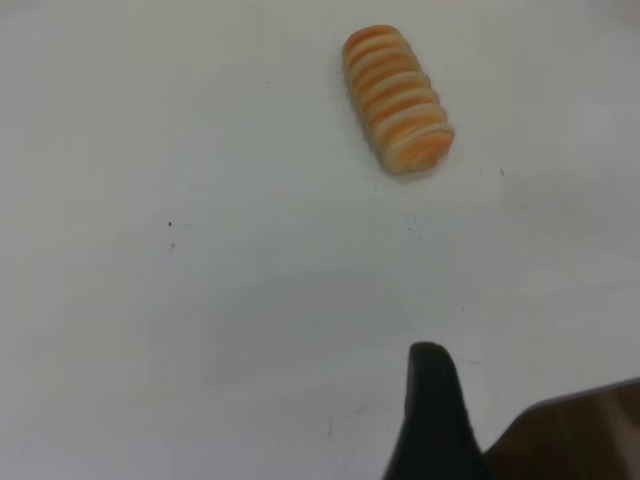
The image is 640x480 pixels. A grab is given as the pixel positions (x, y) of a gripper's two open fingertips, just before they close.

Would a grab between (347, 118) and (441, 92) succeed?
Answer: Yes

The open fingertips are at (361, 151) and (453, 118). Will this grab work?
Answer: Yes

